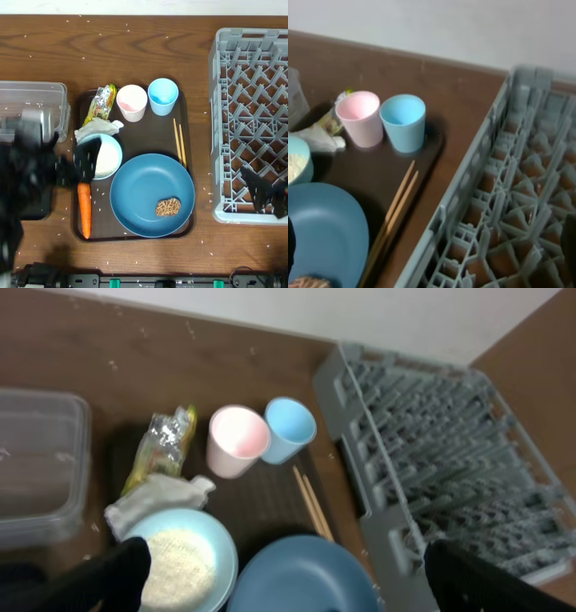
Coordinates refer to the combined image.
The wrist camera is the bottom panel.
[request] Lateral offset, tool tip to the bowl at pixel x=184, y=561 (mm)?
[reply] Left 120 millimeters.
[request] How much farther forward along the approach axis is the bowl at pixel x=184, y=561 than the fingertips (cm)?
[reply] Approximately 17.1 centimeters.
